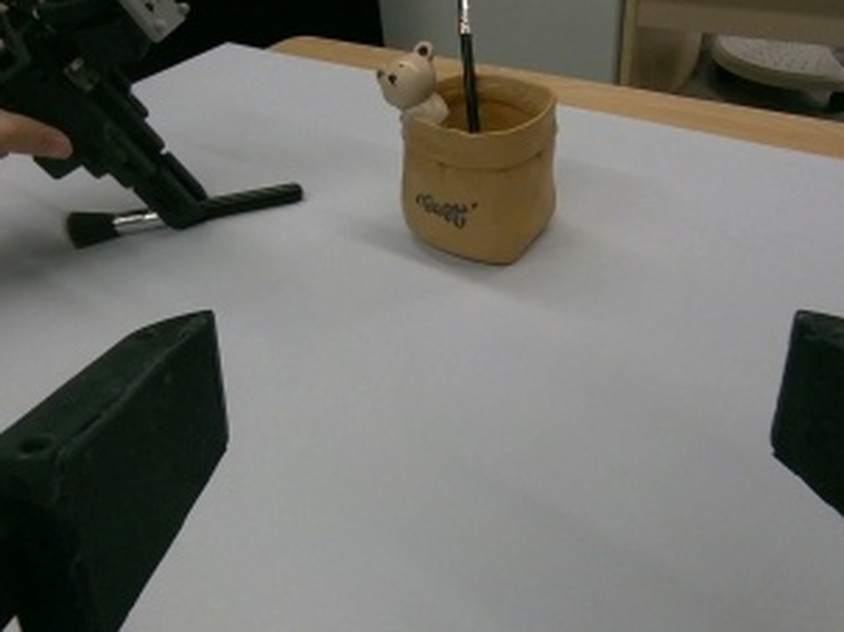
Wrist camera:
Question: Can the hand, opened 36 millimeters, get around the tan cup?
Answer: no

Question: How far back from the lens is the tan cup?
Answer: about 290 millimeters

